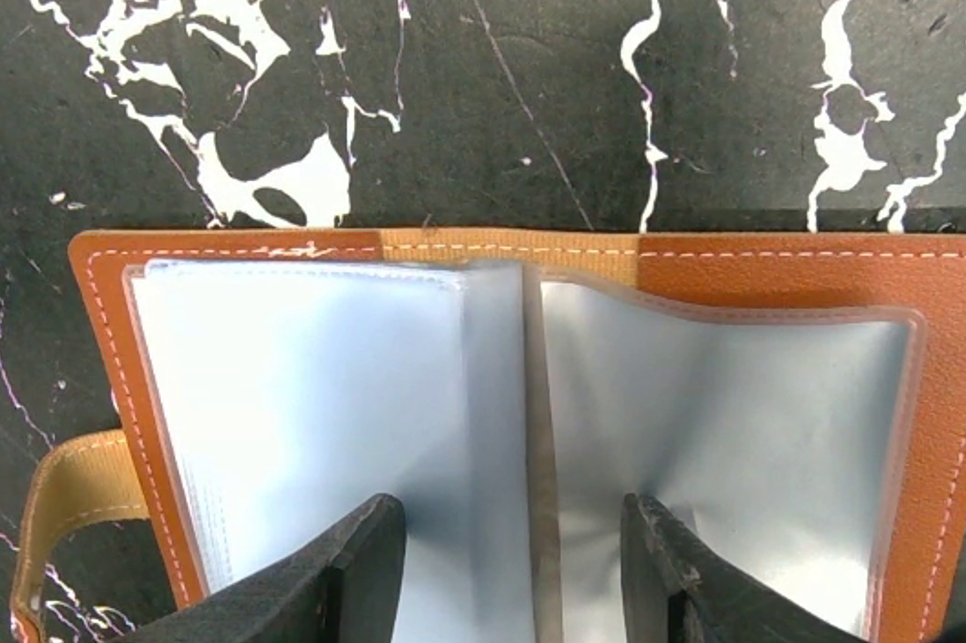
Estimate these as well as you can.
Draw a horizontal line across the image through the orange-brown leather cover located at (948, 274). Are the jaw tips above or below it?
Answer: below
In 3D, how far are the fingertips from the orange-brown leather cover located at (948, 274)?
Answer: 8.5cm
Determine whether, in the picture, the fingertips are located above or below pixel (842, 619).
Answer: above
